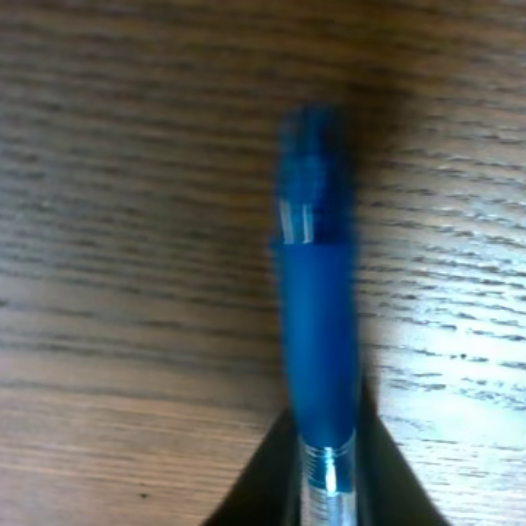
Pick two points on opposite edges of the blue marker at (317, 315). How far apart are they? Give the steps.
Physical span: about 1.2 cm
Endpoints: (283, 317), (356, 314)
Apparent span = sqrt((356 - 283)^2 + (317 - 314)^2) = 73 px
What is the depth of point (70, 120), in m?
0.067
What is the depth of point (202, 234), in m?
0.076
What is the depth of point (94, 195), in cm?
7.3
